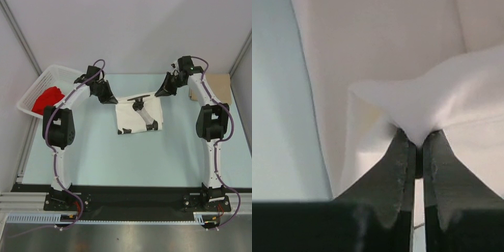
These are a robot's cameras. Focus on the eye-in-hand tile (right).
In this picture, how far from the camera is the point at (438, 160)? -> 10.4 cm.
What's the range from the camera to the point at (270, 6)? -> 18.8 cm.
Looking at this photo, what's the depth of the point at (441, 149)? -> 11.3 cm.
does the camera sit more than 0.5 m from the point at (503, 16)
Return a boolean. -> False
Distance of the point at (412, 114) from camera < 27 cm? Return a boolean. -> True
